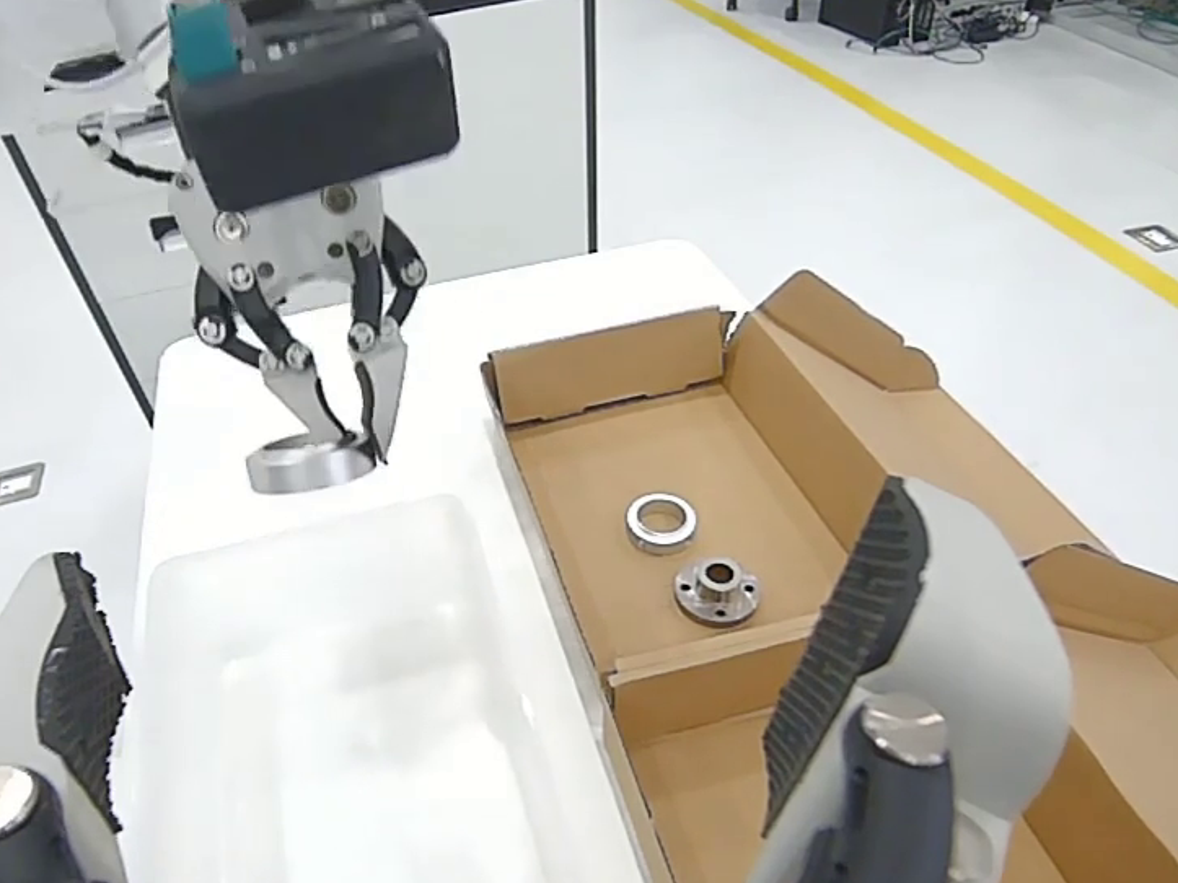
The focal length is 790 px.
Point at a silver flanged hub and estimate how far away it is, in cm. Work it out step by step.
Position in the image: (717, 593)
Edge pixels: (675, 591), (760, 591)
Apparent size = 760 - 675 = 85 px
Actual size ≈ 5.7 cm
Depth = focal length · actual size / apparent size = 790 · 5.7 / 85 = 53.0 cm
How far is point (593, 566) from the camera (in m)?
0.56
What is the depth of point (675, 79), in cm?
305.7
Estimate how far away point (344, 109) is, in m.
0.19
